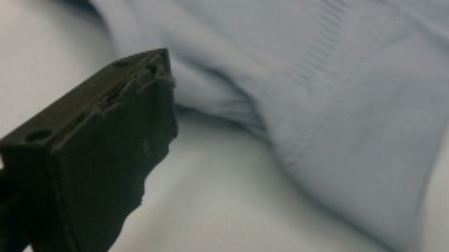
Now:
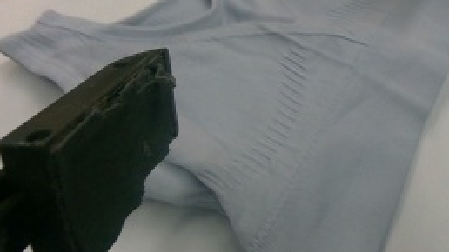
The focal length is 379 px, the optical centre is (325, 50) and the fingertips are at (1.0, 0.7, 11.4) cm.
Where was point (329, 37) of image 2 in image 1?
out of view
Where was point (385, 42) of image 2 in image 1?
out of view
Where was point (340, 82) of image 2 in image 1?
[381, 18]
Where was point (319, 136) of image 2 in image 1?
[359, 65]
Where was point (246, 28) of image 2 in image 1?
out of view
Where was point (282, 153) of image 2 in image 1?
[322, 75]
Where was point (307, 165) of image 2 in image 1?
[348, 88]
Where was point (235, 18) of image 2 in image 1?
out of view
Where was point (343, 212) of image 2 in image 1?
[386, 138]
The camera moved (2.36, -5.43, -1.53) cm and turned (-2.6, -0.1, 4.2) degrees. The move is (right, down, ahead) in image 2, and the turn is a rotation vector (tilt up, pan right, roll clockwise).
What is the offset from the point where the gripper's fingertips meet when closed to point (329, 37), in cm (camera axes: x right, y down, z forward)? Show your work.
In image 1: out of view, so can't triangulate
Depth ≈ 28.4 cm
Right of the camera = (x − centre x) × depth ÷ focal length = (329 − 325) × 28.4 ÷ 379 = 0.3 cm
Down from the camera = (y − centre y) × depth ÷ focal length = (37 − 50) × 28.4 ÷ 379 = -1.0 cm
From the fingertips = (right, down, depth) − fingertips = (0.3, -1.0, 28.4) − (1.0, 0.7, 11.4) = (-0.7, -1.7, 17.0) cm
Between the fingers? no
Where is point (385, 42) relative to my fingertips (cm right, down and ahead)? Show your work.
In image 1: out of view, so can't triangulate
Depth ≈ 29.1 cm
Right of the camera = (x − centre x) × depth ÷ focal length = (385 − 325) × 29.1 ÷ 379 = 4.6 cm
Down from the camera = (y − centre y) × depth ÷ focal length = (42 − 50) × 29.1 ÷ 379 = -0.6 cm
From the fingertips = (right, down, depth) − fingertips = (4.6, -0.6, 29.1) − (1.0, 0.7, 11.4) = (3.6, -1.3, 17.7) cm
Between the fingers? no
